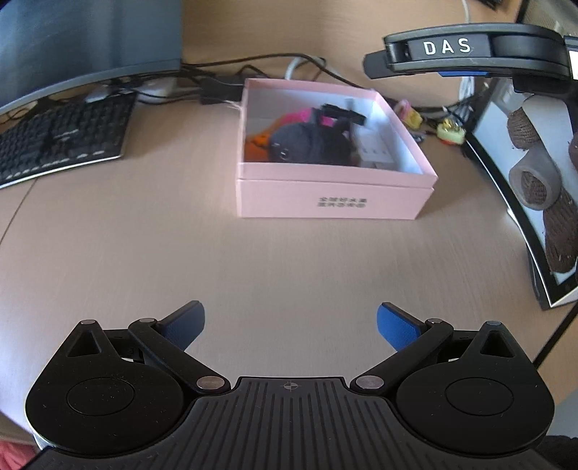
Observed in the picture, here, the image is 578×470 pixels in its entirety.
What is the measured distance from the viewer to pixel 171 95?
372 mm

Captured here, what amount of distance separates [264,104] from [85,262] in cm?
29.0

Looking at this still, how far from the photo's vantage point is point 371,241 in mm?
260

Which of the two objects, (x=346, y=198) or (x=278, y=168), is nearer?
(x=278, y=168)

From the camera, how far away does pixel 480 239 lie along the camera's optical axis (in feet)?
0.936

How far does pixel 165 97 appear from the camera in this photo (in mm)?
357

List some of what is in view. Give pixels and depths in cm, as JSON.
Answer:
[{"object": "white card", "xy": [375, 148], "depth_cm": 32.2}, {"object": "wooden bench", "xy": [145, 253], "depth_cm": 22.0}, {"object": "dark plush toy", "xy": [306, 144], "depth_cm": 22.3}, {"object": "pink box", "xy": [336, 195], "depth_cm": 23.7}]

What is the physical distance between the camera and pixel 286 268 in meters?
0.232

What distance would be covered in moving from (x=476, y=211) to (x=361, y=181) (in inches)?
8.64

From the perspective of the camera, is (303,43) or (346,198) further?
(303,43)

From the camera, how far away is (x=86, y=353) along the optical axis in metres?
0.068

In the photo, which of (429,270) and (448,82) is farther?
(448,82)

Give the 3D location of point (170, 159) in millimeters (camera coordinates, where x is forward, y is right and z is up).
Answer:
(292, -141, 97)

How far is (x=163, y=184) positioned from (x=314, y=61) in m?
0.270

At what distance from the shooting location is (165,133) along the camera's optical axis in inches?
12.68

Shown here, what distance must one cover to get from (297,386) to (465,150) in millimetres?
512

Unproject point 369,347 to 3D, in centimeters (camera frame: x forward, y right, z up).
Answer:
(19.9, 6.5, -8.6)

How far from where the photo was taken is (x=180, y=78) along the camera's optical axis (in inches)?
15.20
